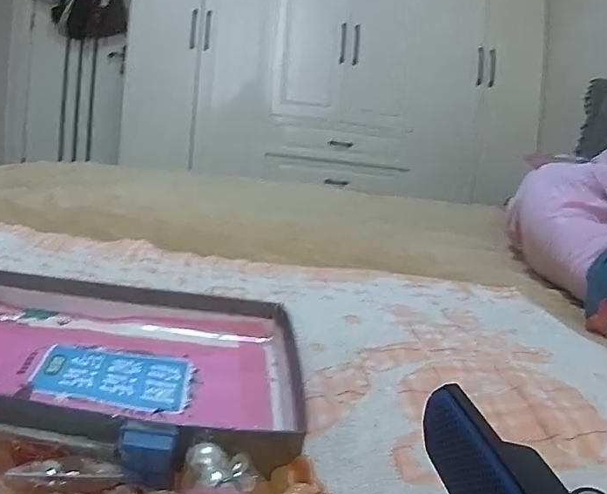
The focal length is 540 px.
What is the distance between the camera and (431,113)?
111.39 inches

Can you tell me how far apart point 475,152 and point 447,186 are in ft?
0.84

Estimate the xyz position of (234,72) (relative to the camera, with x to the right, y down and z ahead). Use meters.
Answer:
(-0.346, -0.924, 2.723)

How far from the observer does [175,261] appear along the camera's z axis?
0.71 metres

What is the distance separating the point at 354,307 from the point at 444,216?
104.9 cm

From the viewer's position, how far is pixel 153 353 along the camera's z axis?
0.45 metres

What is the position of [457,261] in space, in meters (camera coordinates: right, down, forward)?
(0.299, 0.028, 1.005)

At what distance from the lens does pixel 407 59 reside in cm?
275.9

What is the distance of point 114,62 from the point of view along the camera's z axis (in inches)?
122.73

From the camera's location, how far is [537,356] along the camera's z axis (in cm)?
54.9

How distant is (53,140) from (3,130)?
0.39 metres

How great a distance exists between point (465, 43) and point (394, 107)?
1.884 feet

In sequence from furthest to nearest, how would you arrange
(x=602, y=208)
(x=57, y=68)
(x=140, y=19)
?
(x=57, y=68), (x=140, y=19), (x=602, y=208)

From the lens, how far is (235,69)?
2719 mm

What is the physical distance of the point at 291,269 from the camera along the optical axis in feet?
2.55

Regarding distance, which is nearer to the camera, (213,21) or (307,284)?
(307,284)

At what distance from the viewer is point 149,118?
2.74 meters

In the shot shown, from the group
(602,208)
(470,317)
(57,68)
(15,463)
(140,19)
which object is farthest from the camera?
(57,68)

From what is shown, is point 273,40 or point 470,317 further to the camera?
point 273,40

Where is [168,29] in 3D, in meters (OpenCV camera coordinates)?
(-0.691, -1.172, 2.637)

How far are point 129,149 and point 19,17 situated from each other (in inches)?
55.63

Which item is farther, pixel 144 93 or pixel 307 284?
pixel 144 93

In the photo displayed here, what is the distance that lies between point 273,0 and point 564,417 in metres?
2.69
